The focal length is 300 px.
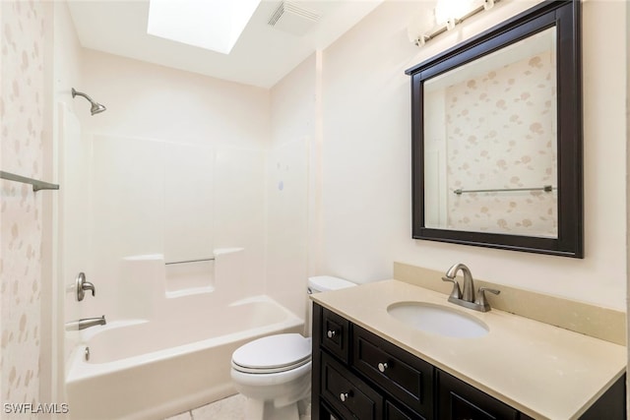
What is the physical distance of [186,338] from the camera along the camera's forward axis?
2.55 m

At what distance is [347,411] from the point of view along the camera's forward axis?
3.65 ft

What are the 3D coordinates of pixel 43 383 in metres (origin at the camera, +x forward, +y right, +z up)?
(1.27, -1.16, -0.74)

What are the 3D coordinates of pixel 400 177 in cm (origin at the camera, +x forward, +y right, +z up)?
(158, 46, 17)

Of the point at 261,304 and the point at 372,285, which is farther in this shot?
the point at 261,304

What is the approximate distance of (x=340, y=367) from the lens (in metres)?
1.17

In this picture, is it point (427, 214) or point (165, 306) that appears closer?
point (427, 214)

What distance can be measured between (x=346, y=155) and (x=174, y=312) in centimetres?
194

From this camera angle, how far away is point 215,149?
2740 mm

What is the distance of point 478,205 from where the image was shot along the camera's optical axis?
125 cm

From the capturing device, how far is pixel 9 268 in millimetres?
969

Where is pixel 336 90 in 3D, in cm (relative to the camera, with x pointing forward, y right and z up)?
(205, 15, 83)

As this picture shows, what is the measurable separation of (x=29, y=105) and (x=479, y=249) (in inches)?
74.2

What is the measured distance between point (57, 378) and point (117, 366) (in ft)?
1.00

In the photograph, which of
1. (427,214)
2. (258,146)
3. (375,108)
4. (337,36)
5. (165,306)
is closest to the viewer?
(427,214)

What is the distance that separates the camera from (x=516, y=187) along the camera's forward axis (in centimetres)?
113

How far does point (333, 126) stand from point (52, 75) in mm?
1506

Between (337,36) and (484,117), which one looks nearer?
(484,117)

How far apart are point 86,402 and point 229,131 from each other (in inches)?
87.8

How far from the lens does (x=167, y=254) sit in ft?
8.31

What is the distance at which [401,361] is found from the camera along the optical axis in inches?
35.9

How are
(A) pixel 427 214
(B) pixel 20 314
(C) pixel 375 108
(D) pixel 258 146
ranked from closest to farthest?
(B) pixel 20 314, (A) pixel 427 214, (C) pixel 375 108, (D) pixel 258 146

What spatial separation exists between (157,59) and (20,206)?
186 centimetres
